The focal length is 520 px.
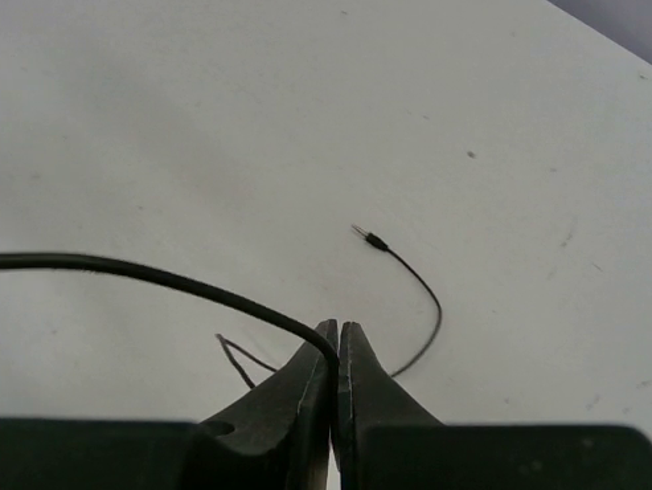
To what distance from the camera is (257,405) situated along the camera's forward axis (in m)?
0.086

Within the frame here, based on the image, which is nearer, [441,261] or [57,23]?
[441,261]

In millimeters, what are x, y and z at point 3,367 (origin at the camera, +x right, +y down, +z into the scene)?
(-234, 89, 383)

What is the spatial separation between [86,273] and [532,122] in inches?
16.01

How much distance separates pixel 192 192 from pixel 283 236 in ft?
0.291

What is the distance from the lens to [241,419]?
79mm

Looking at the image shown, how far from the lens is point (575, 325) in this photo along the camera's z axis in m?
0.386

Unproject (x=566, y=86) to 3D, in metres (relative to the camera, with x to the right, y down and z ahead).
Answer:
(0.233, -0.153, 0.493)

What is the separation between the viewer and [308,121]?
0.480 m

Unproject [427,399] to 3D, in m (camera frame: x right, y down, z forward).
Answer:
(0.073, 0.111, 0.364)

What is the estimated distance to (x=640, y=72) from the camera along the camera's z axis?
1.641 ft

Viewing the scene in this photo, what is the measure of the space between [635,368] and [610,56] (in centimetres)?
32.0

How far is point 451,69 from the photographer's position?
50.5 centimetres

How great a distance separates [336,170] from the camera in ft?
1.494

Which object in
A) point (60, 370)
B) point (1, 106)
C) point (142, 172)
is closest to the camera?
point (60, 370)

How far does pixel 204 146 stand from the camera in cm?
47.0

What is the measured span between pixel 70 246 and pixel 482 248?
0.332 meters

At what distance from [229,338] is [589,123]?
0.376 m

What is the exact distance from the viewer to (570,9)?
1.770 feet

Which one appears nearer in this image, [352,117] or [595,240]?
[595,240]

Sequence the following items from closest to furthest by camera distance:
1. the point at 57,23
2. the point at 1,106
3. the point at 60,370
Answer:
the point at 60,370
the point at 1,106
the point at 57,23

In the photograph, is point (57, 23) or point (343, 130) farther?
point (57, 23)

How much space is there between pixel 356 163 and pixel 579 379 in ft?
0.827
